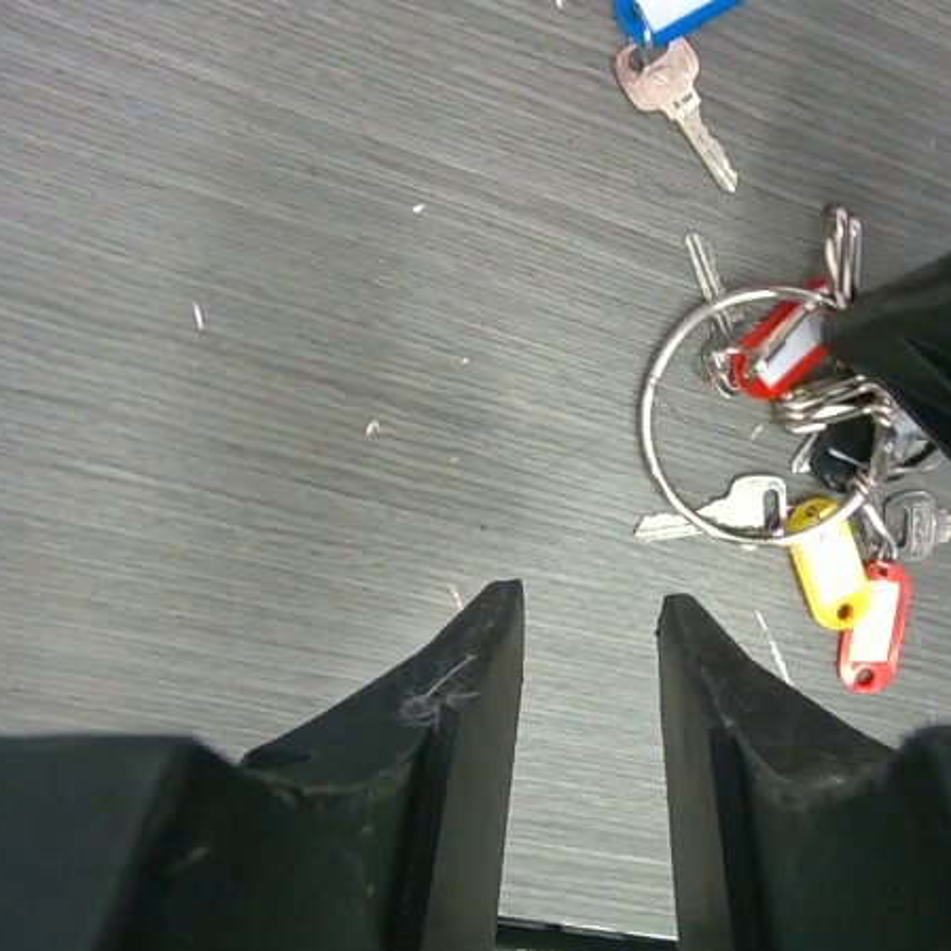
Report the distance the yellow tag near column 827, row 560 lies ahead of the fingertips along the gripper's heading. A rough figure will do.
86 millimeters
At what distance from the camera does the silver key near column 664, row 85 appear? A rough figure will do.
248 millimeters
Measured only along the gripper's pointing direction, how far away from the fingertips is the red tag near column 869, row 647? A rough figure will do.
68 millimeters
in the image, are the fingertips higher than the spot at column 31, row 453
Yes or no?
no
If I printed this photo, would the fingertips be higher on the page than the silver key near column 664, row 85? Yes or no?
no
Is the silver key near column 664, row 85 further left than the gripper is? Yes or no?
no
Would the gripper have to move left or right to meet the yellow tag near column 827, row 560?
right
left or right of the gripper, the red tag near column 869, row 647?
right
